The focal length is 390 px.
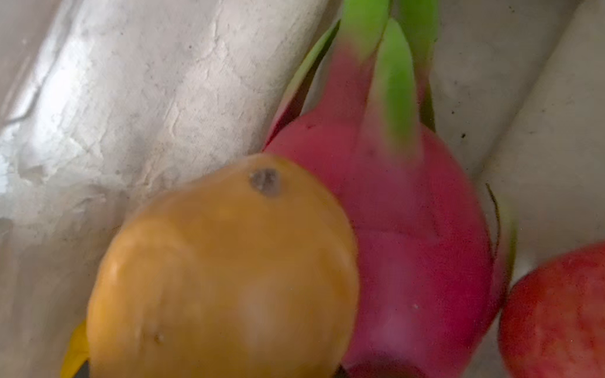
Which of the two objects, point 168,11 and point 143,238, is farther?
point 168,11

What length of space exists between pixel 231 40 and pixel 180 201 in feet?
0.261

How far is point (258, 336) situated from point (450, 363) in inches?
2.66

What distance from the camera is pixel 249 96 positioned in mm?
149

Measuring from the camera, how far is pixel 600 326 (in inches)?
4.70

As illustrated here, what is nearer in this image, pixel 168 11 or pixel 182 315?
pixel 182 315

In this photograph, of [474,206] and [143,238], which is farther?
[474,206]

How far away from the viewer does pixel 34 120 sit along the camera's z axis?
0.090 meters

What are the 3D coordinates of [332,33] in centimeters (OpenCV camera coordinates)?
(0.9, -5.2, 14.2)

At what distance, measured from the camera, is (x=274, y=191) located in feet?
0.269

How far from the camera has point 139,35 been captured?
9.9 centimetres

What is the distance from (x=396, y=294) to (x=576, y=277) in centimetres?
4.9

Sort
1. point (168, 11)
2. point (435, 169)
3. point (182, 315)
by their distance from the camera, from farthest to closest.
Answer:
point (435, 169) > point (168, 11) > point (182, 315)

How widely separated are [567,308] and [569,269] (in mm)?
11

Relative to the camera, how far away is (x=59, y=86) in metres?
0.088

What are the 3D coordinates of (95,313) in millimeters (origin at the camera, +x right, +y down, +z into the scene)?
(-41, 23, 72)

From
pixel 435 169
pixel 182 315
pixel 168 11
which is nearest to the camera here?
pixel 182 315

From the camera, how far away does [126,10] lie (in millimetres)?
89

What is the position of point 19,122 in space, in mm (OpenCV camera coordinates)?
(-72, -16, 86)

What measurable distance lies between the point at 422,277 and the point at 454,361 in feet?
0.081

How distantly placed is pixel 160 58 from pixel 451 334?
0.357 feet

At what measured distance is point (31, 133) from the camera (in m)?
0.091

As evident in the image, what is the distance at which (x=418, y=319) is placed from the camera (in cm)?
11.5
